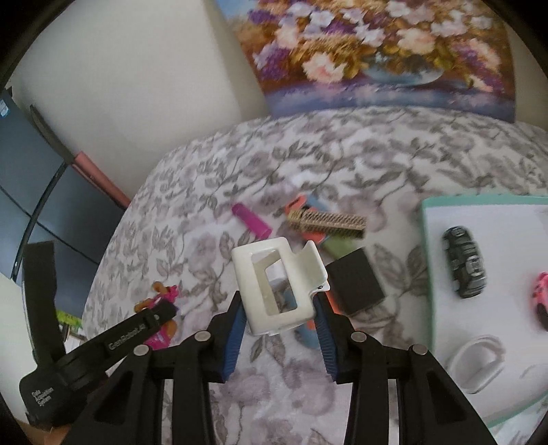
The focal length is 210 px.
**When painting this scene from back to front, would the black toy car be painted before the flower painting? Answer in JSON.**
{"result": "no"}

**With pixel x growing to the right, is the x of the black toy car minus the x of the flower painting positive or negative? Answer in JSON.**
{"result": "positive"}

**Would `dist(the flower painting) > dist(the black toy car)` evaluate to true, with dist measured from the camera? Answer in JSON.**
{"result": "yes"}

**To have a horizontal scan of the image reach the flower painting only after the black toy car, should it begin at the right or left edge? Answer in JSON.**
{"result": "right"}

